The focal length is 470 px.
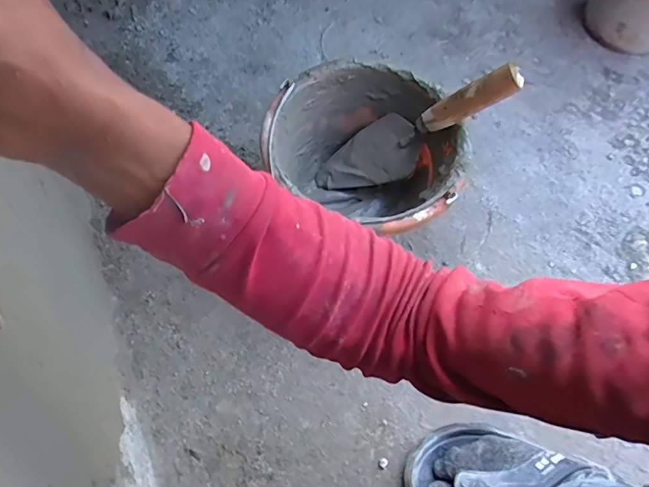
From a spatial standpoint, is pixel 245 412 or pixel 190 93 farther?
pixel 190 93

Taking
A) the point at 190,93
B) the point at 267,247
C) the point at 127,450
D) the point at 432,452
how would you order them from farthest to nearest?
the point at 190,93, the point at 432,452, the point at 127,450, the point at 267,247

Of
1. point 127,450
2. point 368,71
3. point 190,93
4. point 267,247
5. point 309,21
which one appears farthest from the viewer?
point 309,21

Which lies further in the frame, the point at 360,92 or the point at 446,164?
the point at 360,92

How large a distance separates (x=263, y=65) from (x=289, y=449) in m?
0.62

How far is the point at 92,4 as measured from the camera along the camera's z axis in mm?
838

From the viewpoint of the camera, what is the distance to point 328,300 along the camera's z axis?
0.28 metres

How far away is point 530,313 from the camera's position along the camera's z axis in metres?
0.25

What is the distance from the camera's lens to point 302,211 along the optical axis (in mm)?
267

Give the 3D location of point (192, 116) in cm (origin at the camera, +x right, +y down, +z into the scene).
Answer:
(-22.1, -21.0, 76.8)

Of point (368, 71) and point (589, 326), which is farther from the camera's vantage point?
point (368, 71)

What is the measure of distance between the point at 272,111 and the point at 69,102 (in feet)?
1.36

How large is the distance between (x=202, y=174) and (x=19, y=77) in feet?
0.27

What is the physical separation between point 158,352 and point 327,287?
40.5 centimetres

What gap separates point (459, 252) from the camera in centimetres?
69.9

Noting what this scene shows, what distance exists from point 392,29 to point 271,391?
2.245 ft

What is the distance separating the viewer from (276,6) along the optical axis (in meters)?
0.88

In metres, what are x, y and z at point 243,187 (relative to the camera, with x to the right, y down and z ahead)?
(-0.041, -0.028, 0.232)

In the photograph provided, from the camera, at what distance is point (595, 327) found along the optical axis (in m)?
0.23

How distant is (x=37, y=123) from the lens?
0.594 ft

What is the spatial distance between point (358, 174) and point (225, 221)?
18.66 inches

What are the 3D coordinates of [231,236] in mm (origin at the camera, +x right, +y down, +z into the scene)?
(-48, -3, 236)

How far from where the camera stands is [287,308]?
272mm
